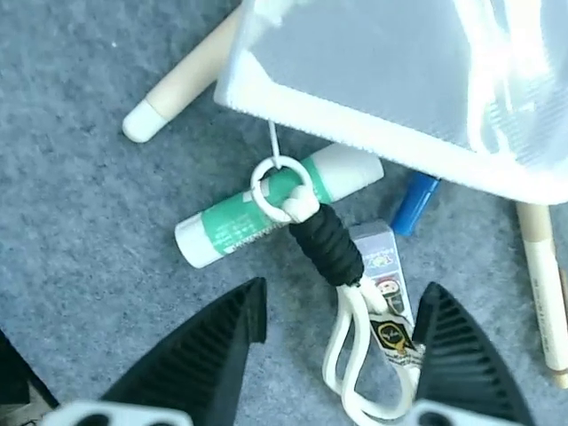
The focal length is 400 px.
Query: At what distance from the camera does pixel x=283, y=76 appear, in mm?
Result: 151
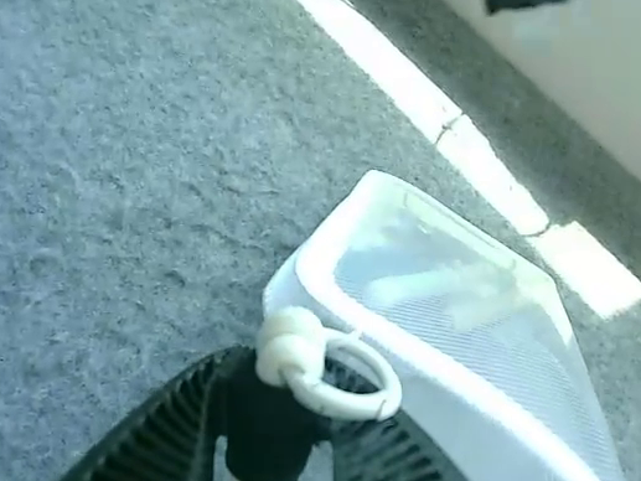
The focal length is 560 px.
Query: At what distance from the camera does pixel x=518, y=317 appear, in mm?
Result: 298
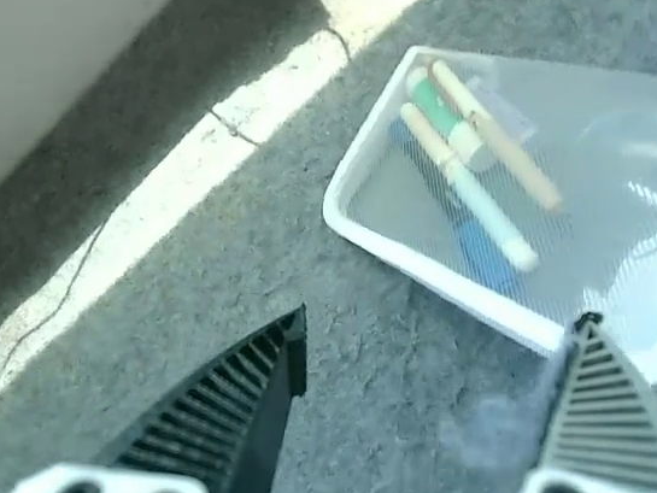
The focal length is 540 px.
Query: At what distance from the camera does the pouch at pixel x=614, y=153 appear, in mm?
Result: 291
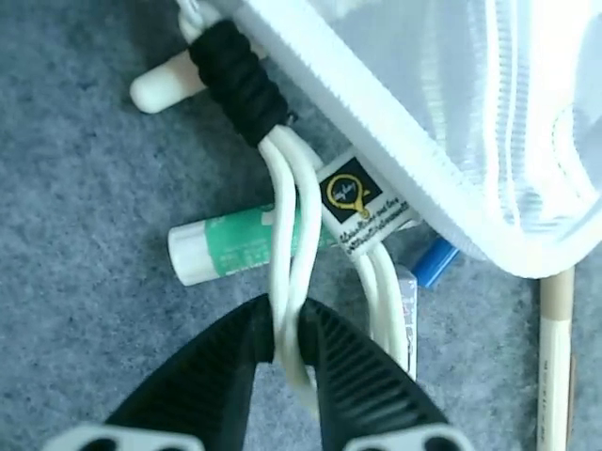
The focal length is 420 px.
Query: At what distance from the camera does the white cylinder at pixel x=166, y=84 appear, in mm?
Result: 128
